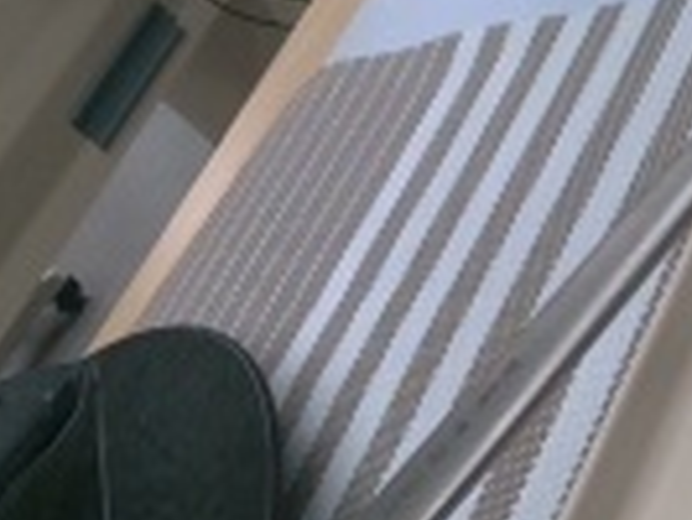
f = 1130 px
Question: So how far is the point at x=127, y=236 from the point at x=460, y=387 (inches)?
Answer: 75.0 in.

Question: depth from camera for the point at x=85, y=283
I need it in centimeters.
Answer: 213.3 cm.

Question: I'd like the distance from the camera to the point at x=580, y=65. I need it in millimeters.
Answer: 326 mm.

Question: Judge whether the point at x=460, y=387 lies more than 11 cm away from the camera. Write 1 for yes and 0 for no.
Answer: 1

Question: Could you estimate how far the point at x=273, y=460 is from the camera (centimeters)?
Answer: 26.3 cm.

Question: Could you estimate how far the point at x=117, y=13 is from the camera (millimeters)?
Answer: 1501 mm.

